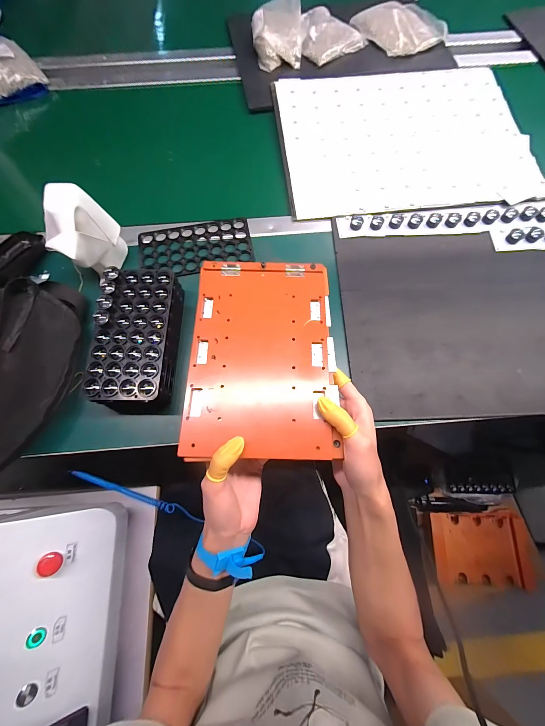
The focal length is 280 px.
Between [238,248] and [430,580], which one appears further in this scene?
[430,580]

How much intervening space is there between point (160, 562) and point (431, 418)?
54.8cm

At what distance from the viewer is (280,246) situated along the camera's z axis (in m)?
0.490

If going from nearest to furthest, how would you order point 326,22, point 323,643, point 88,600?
1. point 323,643
2. point 88,600
3. point 326,22

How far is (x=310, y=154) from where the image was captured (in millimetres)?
545

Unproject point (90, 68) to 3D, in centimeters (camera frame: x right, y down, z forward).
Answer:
(-40.9, -66.3, 62.0)

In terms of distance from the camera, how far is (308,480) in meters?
0.549

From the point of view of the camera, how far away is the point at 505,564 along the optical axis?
0.742m

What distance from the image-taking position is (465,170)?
528 millimetres

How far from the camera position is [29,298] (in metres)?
0.411

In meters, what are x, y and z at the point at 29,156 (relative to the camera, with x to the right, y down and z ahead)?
(-0.612, -0.522, 0.696)

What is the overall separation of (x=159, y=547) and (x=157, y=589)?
68 millimetres

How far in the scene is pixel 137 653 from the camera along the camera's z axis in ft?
1.553

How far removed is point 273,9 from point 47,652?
124.2 centimetres

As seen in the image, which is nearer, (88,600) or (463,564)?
(88,600)

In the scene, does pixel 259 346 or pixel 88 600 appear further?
pixel 88 600

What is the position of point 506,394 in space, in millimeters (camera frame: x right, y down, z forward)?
(339, 46, 400)

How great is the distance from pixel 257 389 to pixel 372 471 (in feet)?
0.482

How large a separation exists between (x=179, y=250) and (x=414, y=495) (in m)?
0.911

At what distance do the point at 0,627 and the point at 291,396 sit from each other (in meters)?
0.491

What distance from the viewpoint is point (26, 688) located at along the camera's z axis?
360 mm

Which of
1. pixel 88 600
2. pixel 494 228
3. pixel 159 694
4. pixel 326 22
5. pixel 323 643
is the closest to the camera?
pixel 159 694

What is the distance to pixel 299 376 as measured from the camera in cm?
31.4
